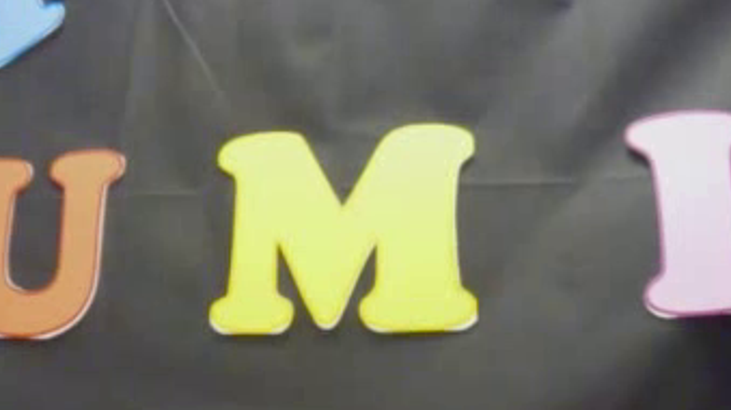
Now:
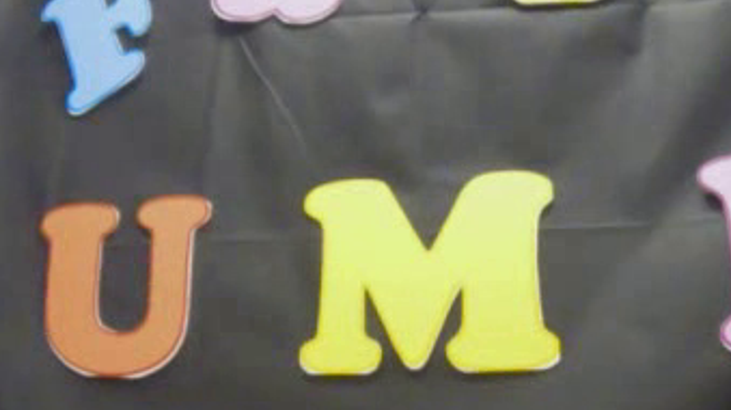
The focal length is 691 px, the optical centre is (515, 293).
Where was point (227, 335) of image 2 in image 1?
[137, 293]
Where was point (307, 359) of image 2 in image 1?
[217, 317]
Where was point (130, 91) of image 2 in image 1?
[48, 44]
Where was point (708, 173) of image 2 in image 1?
[637, 132]
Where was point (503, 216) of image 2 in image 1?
[421, 170]
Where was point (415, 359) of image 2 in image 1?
[327, 318]
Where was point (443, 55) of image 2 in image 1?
[366, 6]
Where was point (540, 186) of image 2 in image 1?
[460, 140]
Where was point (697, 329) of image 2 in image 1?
[620, 291]
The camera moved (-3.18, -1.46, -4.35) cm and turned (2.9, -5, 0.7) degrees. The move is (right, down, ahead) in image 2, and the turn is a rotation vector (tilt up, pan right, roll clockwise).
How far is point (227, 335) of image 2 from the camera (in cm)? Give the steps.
Match in image 1: (137, 293)
Lens distortion: too large to triangulate
Depth by eye ≈ 91.7 cm
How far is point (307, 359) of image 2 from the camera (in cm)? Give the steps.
Match in image 1: (217, 317)
Lens distortion: too large to triangulate
Depth by eye ≈ 92.1 cm
